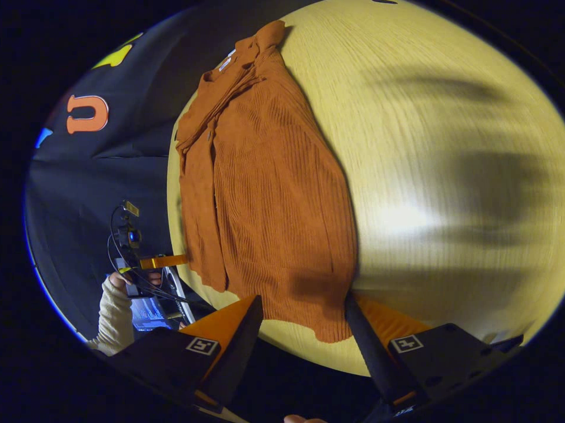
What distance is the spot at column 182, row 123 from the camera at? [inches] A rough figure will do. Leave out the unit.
18

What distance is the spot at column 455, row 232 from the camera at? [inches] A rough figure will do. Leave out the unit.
3

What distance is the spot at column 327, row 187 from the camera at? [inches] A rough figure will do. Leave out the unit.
5

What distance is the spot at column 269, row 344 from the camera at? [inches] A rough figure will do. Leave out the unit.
9

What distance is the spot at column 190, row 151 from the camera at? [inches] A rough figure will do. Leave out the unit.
16

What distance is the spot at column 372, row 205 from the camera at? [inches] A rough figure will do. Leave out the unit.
5

